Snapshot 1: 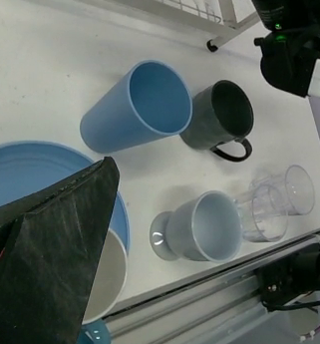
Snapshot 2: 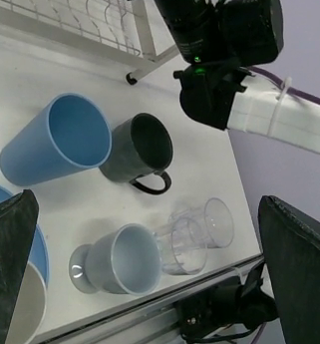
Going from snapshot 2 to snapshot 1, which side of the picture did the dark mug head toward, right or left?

right

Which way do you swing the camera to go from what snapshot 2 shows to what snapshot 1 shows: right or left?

left

